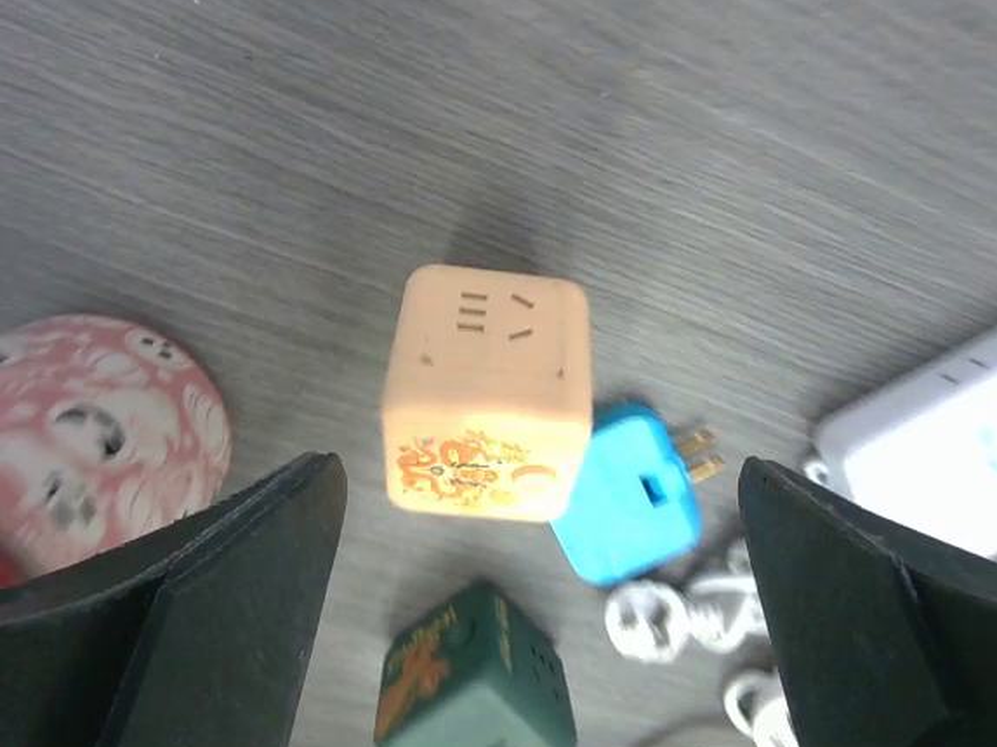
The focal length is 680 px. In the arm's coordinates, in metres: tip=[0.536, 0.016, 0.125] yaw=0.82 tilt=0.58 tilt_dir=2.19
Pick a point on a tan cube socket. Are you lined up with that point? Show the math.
Tan cube socket: pixel (488, 393)
Where the gripper would land: (528, 422)
Gap right in the image: about -0.009 m
Gap up in the image: about 0.007 m
Image right, in the arm's axes = (cos(yaw), sin(yaw)) = (cos(0.82), sin(0.82)) = (0.682, 0.731)
Image up, in the arm's axes = (-sin(yaw), cos(yaw)) = (-0.731, 0.682)
Move = gap right * image right + gap up * image up = -0.009 * (0.682, 0.731) + 0.007 * (-0.731, 0.682) = (-0.011, -0.002) m
Target = tip + move = (0.536, 0.016) + (-0.011, -0.002) = (0.525, 0.014) m
Length of the move = sqrt((-0.011)^2 + (-0.002)^2) = 0.011 m
Lined up (within 0.02 m)? 0.011 < 0.02, so yes
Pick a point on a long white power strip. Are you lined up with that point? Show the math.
Long white power strip: pixel (978, 450)
Where the gripper would land: (528, 422)
Gap right in the image: about 0.183 m
Gap up in the image: about -0.042 m
Image right, in the arm's axes = (cos(yaw), sin(yaw)) = (cos(0.82), sin(0.82)) = (0.682, 0.731)
Image up, in the arm's axes = (-sin(yaw), cos(yaw)) = (-0.731, 0.682)
Move = gap right * image right + gap up * image up = 0.183 * (0.682, 0.731) + (-0.042) * (-0.731, 0.682) = (0.156, 0.105) m
Target = tip + move = (0.536, 0.016) + (0.156, 0.105) = (0.692, 0.121) m
Length of the move = sqrt(0.156^2 + 0.105^2) = 0.188 m
Lined up (within 0.02 m)? 0.188 >= 0.02, so no
